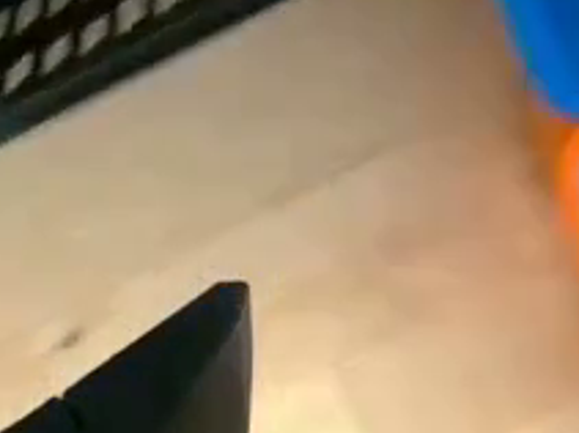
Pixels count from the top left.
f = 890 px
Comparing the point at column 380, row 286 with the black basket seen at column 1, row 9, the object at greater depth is the point at column 380, row 286.
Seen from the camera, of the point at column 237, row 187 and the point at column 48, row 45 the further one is the point at column 237, row 187.
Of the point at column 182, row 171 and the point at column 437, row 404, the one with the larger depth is the point at column 437, row 404.
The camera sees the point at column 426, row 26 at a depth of 0.190m.
